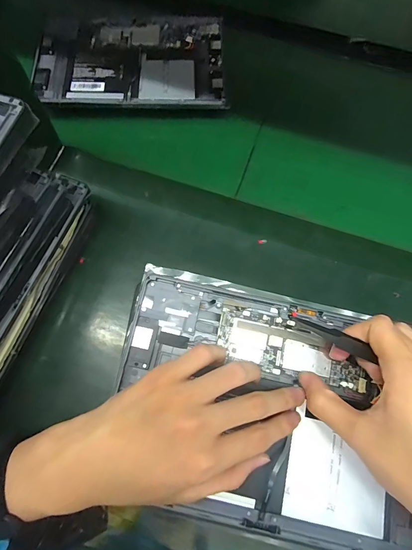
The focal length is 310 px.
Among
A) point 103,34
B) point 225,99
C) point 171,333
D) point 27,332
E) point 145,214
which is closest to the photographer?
point 171,333

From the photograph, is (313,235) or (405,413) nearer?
(405,413)

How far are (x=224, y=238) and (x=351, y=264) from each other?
148 millimetres

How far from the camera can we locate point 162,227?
1.180 feet

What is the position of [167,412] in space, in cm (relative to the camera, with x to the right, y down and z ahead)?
(-2.4, 8.6, 19.5)

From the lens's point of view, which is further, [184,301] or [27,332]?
[27,332]

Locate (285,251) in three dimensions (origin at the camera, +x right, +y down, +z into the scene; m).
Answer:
(0.092, -0.027, 0.361)

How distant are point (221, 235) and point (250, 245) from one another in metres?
0.035

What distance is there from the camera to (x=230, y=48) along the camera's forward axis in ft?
1.476

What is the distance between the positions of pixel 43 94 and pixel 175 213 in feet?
0.806

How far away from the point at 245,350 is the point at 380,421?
0.102 metres

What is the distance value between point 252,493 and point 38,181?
1.004 ft

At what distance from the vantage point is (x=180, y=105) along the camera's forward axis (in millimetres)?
413

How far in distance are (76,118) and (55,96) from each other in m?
0.050

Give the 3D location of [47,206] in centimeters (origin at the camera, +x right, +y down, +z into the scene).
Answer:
(-14.3, -6.2, 28.1)

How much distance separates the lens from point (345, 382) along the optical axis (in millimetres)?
251

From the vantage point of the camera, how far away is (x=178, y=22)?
47.1 centimetres

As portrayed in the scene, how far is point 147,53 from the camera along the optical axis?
443mm

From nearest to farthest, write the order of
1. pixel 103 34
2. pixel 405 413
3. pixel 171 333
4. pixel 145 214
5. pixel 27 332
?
pixel 405 413 → pixel 171 333 → pixel 27 332 → pixel 145 214 → pixel 103 34

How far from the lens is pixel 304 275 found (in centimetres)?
35.4

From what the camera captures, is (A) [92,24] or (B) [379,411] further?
(A) [92,24]

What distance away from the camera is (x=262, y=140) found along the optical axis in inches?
16.87

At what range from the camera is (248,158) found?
415 mm
